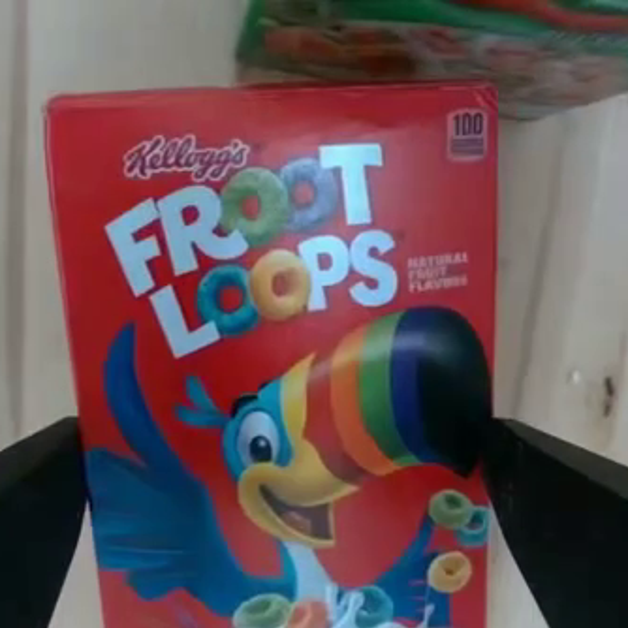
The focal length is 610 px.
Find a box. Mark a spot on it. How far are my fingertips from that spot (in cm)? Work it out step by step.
Where the fingertips would meet: at (294, 447), depth ≈ 10.9 cm
Box: at (275, 213), depth ≈ 8.8 cm
Ahead = object depth - fingertip depth = 8.8 - 10.9 = -2.1 cm
Right of the fingertips ≈ -0.5 cm
Down from the fingertips ≈ -3.7 cm
Distance = √(ahead² + right² + down²) = √((-2.1)² + (-0.5)² + (-3.7)²) = 4.3 cm
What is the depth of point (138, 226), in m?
0.09
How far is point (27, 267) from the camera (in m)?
0.13
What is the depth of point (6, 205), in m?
0.13
